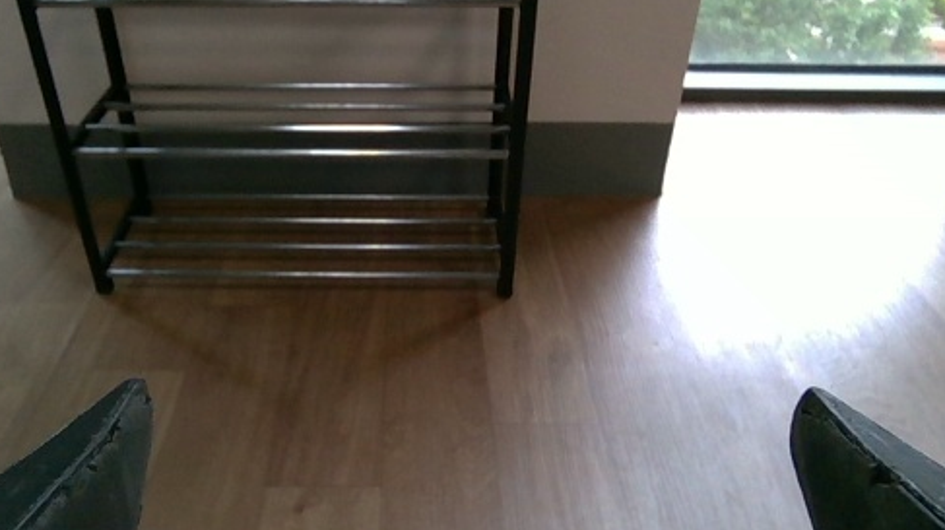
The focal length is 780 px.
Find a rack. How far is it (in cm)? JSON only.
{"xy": [334, 245], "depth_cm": 99.8}
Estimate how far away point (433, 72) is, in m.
1.051
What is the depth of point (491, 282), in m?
0.929
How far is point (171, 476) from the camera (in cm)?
69.7
